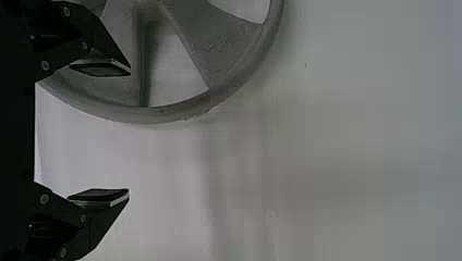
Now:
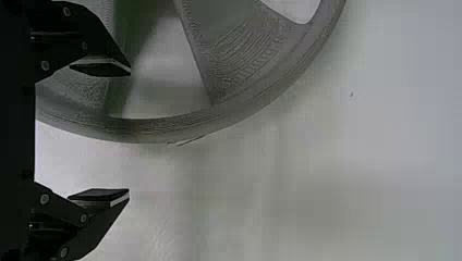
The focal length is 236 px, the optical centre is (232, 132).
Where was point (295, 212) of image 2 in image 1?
[280, 153]
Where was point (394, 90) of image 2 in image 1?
[334, 56]
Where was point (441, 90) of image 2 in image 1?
[367, 50]
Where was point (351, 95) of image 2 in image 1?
[304, 65]
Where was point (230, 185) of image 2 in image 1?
[232, 142]
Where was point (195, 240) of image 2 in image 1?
[216, 184]
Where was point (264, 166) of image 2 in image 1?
[253, 125]
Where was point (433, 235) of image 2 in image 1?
[377, 151]
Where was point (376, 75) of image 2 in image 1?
[319, 48]
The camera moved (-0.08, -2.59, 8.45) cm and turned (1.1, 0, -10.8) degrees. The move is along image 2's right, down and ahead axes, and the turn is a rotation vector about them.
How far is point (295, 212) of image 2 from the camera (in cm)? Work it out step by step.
Same point in image 1: (280, 153)
Lens distortion: small
With the camera's turn undone = (280, 153) rotated by (-1.1, 0, 10.8) degrees = (275, 166)
Disparity in y = 166 − 212 = -46 px
Pixels from centre = 166 − 132 = 34 px
Depth = (focal length × move down − pixels from centre × move ahead) / disparity = (236 × (-2.59) − 34 × 8.45) / (-46) = (-611.24 − 287.3) / (-46) = -898.54 / (-46) = 19.5 cm
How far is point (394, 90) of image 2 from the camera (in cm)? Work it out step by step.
Same point in image 1: (334, 56)
Lens distortion: small
With the camera's turn undone = (334, 56) rotated by (-1.1, 0, 10.8) degrees = (345, 81)
Disparity in x = 345 − 394 = -49 px
Pixels from centre = 345 − 232 = 113 px
Depth = (focal length × move right − pixels from centre × move ahead) / disparity = (236 × (-0.08) − 113 × 8.45) / (-49) = (-18.88 − 954.85) / (-49) = -973.73 / (-49) = 19.9 cm
